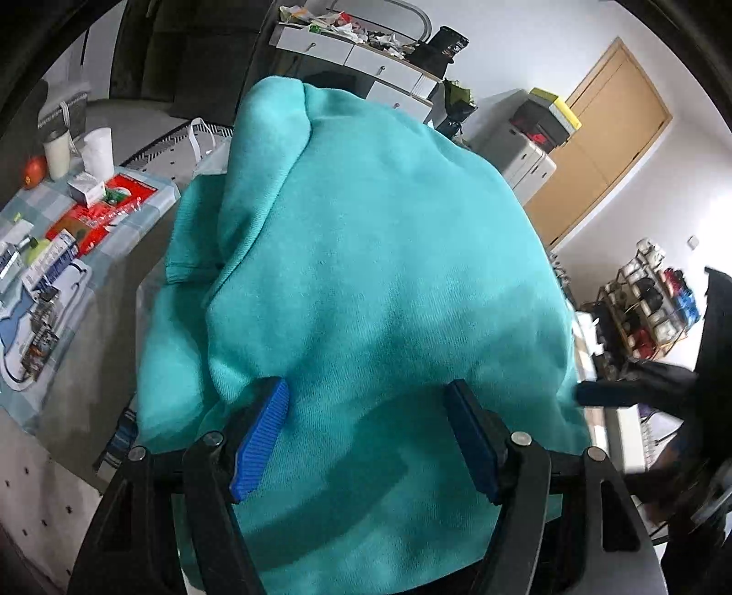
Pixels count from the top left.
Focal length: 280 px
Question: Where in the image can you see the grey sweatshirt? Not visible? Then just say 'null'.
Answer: null

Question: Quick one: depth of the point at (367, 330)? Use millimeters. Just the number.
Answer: 108

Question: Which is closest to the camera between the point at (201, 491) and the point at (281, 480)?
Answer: point at (201, 491)

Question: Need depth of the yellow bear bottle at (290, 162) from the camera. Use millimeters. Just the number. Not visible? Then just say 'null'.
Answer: null

